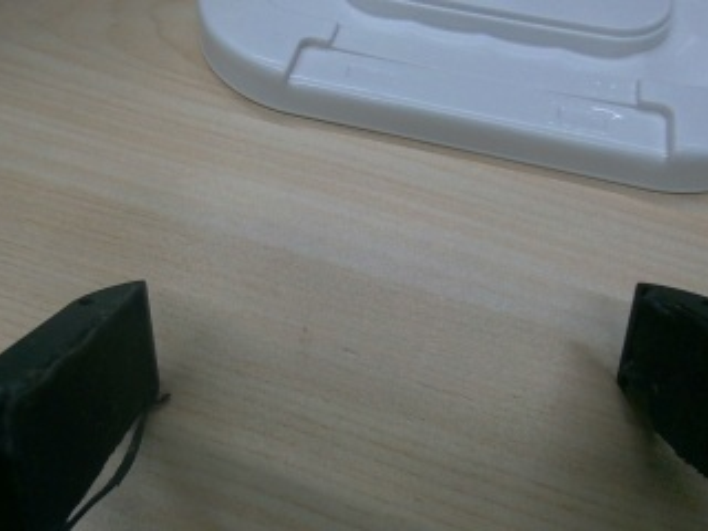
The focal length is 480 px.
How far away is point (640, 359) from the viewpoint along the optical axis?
82 millimetres

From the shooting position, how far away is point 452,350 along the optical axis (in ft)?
0.328

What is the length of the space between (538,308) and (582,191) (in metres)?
0.036

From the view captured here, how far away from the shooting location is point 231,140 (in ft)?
0.411

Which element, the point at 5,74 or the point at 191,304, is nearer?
the point at 191,304

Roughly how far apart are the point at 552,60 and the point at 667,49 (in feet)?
0.105

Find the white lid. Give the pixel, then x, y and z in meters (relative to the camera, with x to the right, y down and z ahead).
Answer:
[540, 67], at (0.050, -0.053, 0.129)

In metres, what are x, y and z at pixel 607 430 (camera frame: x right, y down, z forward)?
(0.049, 0.032, 0.093)

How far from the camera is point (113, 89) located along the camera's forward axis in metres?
0.133

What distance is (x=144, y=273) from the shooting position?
107 mm

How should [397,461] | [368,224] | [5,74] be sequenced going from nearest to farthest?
[397,461]
[368,224]
[5,74]

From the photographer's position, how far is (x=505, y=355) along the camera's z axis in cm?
10.0

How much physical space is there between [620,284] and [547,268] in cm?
1.6

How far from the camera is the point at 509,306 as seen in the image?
4.14 inches

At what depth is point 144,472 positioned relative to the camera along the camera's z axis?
0.286ft

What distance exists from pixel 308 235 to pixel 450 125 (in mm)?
45

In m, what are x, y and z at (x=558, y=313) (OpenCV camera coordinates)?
(0.044, 0.010, 0.105)
